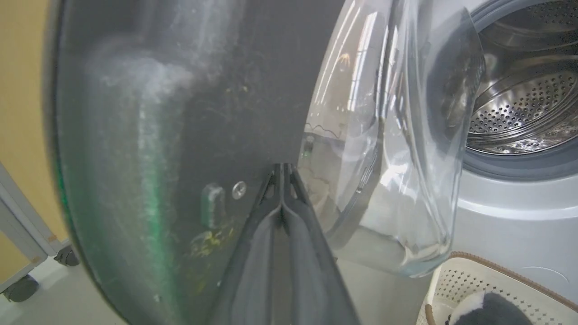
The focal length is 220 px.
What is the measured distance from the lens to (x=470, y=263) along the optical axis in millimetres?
459

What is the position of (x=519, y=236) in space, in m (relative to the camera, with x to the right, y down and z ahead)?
(0.497, 0.169, 0.437)

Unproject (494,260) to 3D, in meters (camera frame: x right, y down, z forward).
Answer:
(0.491, 0.244, 0.487)

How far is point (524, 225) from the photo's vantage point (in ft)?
1.387

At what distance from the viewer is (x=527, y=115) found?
1.241 feet

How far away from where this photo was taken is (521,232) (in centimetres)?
43.1

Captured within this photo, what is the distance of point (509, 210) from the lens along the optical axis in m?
0.428

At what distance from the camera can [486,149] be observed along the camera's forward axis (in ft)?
1.405

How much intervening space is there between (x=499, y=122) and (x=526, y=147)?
0.230ft

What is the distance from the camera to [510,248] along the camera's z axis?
456 mm

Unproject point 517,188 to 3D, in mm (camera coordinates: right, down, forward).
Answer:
(459, 62, 411)

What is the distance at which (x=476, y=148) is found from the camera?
43.7 centimetres

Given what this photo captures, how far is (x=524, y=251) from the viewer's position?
445 mm
